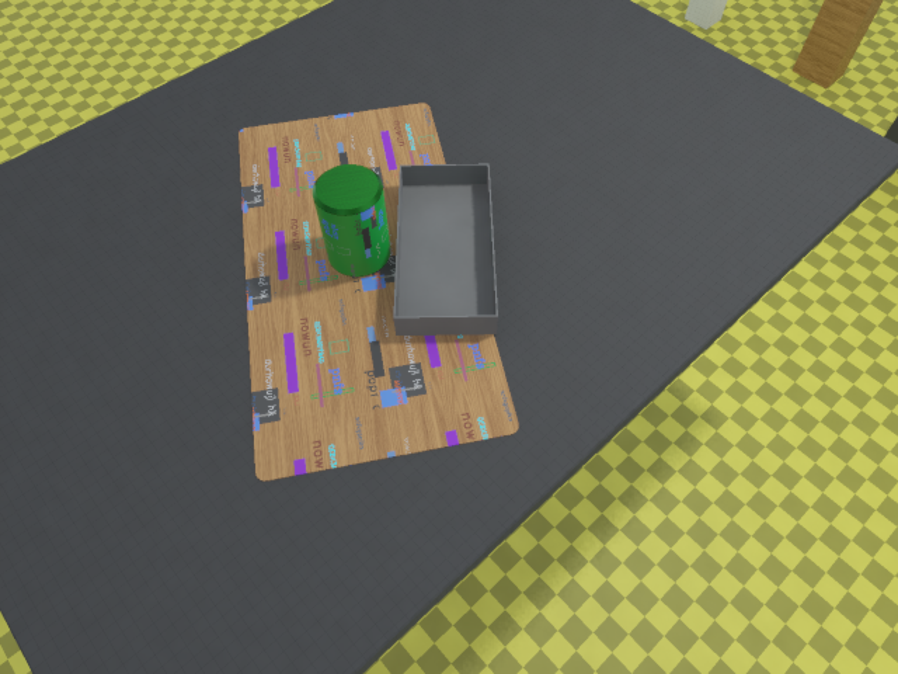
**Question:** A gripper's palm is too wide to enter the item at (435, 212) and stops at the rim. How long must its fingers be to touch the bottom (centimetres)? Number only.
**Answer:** 3

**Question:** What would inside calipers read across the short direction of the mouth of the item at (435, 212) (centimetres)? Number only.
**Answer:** 11

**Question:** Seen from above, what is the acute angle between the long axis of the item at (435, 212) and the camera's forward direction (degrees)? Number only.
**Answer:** 1

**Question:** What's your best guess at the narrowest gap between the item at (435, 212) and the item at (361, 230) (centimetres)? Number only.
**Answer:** 1

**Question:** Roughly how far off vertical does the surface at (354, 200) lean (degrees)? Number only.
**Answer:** 89

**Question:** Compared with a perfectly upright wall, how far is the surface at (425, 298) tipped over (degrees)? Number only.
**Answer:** 90

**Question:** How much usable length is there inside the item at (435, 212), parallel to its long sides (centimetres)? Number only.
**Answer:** 22

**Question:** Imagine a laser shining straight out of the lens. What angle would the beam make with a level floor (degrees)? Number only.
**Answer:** 57

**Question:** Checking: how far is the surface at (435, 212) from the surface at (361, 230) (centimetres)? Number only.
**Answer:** 15

